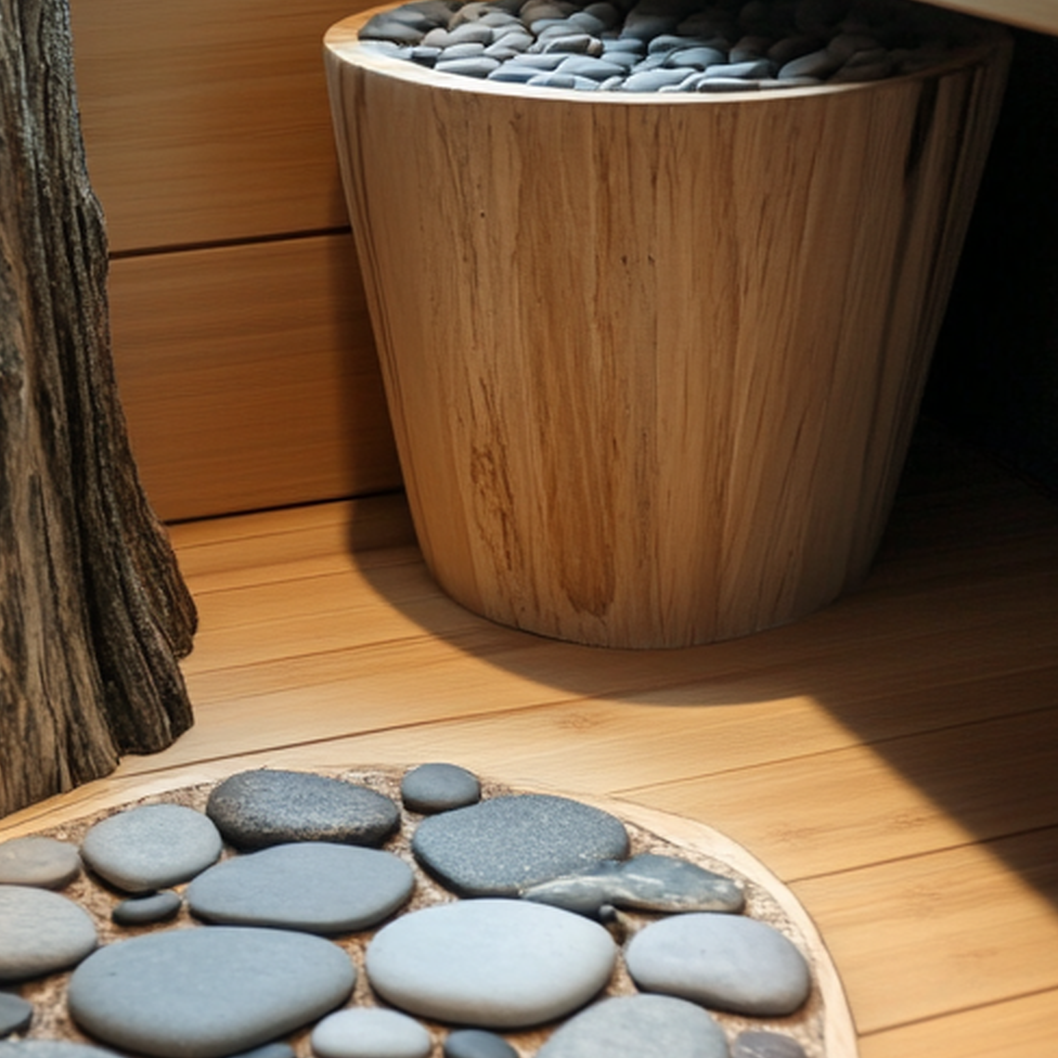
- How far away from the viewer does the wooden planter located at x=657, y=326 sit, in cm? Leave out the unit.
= 174
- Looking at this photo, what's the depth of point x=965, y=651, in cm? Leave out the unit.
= 185
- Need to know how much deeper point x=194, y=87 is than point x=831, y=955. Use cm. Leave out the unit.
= 47
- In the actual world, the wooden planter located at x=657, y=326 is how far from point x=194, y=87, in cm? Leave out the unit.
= 42
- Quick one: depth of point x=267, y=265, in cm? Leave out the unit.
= 205
